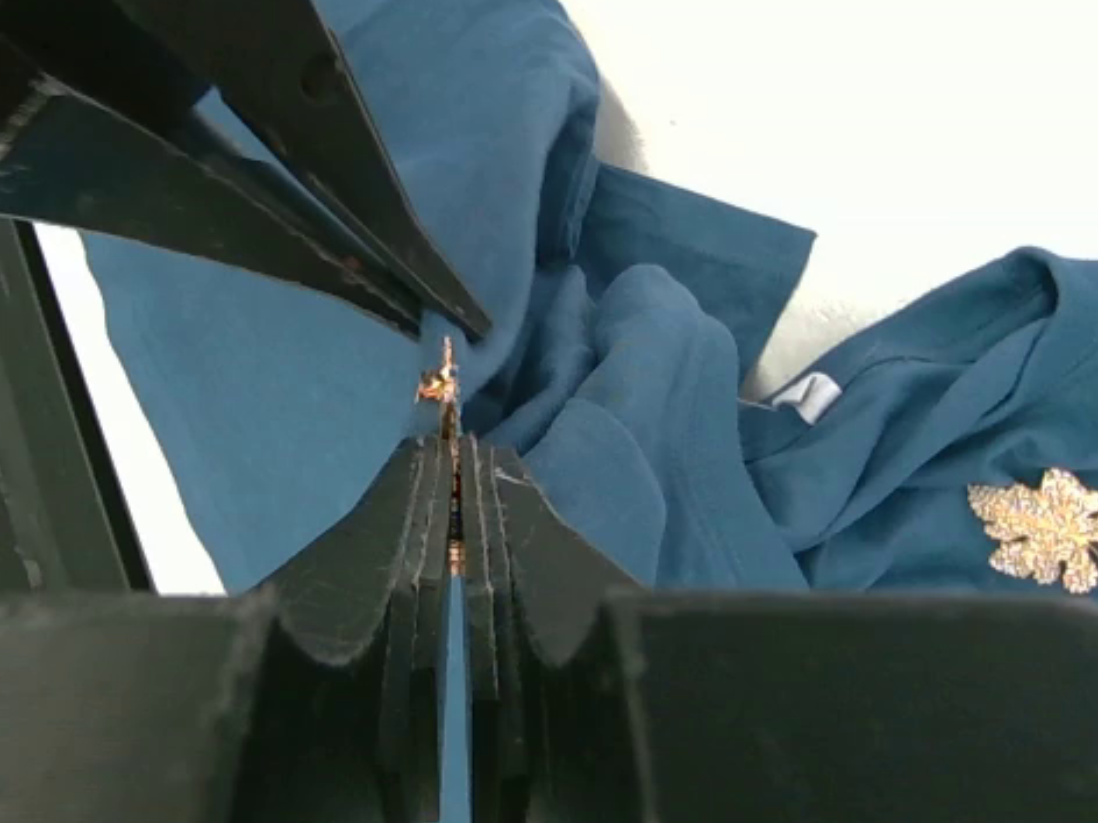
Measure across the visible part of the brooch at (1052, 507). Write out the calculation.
True size ≈ 3.4 cm
Endpoints: (1034, 577), (1063, 469)
Size in pixels = √((1063 − 1034)² + (577 − 469)²) = 112 px
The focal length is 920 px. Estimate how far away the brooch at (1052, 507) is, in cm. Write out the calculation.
Distance from the camera = focal length × true size ÷ size in pixels = 920 × 3.4 ÷ 112 = 27.9 cm
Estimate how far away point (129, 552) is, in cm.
43.8
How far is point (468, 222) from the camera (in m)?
0.249
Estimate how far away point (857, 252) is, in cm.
29.7
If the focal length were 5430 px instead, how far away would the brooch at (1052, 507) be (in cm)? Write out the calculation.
Distance from the camera = focal length × true size ÷ size in pixels = 5430 × 3.4 ÷ 112 = 164.8 cm
